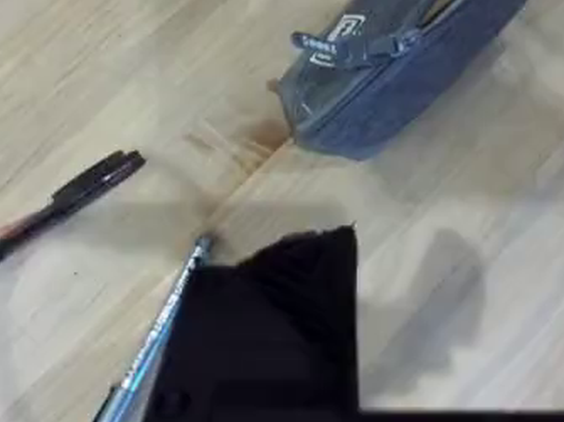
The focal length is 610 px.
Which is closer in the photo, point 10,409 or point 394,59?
point 394,59

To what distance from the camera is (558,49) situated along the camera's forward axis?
42.0 centimetres

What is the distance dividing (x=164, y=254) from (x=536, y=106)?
27.1cm

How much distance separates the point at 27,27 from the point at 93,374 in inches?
8.19

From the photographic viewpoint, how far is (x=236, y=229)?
0.387 meters

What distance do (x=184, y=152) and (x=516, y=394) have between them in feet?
0.880

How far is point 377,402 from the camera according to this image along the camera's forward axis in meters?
0.389

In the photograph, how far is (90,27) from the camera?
0.388 meters

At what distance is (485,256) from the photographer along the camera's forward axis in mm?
403

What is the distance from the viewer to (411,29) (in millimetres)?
309

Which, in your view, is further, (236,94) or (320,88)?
(236,94)

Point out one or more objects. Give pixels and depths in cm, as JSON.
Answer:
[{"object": "zipper", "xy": [406, 42], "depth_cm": 30.6}, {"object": "black pen", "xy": [37, 219], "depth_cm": 36.8}]

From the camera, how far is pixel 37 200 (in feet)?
1.237

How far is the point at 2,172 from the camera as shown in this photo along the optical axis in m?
0.376

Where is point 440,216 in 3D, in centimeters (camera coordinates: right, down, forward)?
(10.6, 0.3, 40.1)

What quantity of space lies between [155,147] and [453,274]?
208mm

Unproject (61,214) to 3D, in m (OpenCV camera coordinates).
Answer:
(-0.125, 0.002, 0.370)
